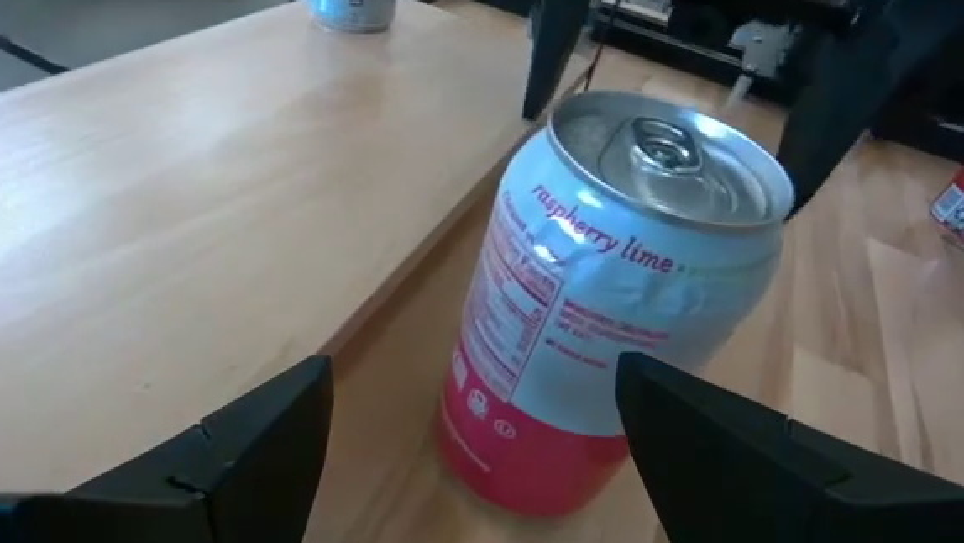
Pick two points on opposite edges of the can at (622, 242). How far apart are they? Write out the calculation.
True span ≈ 12.8 cm
Opposite edges: (443, 458), (722, 124)
Apparent span = √((722 − 443)² + (458 − 124)²) = 435 px
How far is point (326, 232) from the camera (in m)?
0.202
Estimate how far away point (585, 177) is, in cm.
10.5
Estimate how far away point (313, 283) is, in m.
0.182
